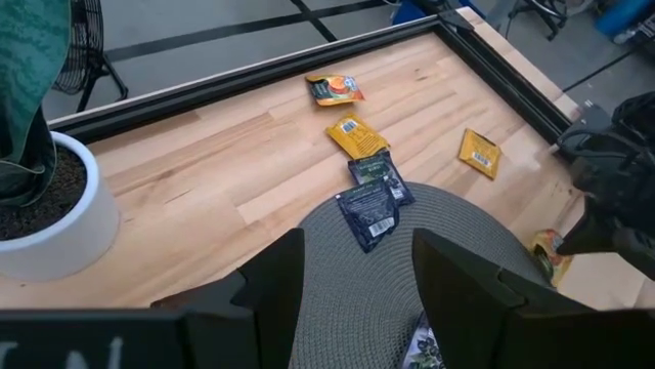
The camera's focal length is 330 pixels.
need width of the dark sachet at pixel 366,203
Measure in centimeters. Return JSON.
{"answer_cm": 5.8}
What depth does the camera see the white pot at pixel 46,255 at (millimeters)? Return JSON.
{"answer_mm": 229}
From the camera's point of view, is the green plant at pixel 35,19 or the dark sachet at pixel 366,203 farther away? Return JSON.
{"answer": "dark sachet"}
